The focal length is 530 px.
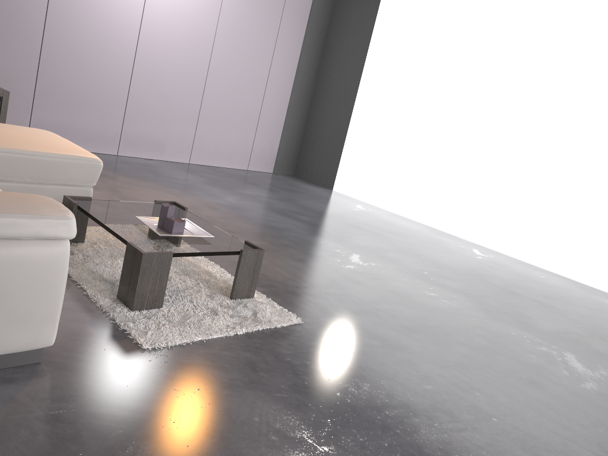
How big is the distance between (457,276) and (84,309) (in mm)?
3106

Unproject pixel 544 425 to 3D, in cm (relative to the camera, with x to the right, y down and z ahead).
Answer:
(101, 94, 220)

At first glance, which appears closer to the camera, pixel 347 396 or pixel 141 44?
pixel 347 396

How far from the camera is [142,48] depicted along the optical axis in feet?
19.9

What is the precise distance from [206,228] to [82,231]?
0.71 metres

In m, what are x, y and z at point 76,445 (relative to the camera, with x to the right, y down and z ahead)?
(-0.63, 0.67, 1.45)

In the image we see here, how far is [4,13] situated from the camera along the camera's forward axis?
16.5 ft

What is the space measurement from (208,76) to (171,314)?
494 centimetres

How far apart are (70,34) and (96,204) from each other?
3415mm

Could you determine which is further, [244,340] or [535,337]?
[535,337]

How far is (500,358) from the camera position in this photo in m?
2.83

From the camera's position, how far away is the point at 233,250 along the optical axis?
2.64 m

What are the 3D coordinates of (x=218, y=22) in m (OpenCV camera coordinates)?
(-1.08, -2.27, 6.64)

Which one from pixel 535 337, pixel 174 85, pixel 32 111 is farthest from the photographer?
pixel 174 85

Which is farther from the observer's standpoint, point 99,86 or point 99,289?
point 99,86

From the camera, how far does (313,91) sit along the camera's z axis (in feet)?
26.7

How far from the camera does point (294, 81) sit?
7.82 m

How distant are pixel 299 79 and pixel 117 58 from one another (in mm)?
2843

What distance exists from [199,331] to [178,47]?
4884mm

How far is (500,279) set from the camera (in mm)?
4679

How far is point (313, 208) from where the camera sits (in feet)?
19.4

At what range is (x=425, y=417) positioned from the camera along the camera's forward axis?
2.04 m

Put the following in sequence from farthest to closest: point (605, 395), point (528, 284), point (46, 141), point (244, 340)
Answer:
point (528, 284), point (46, 141), point (605, 395), point (244, 340)
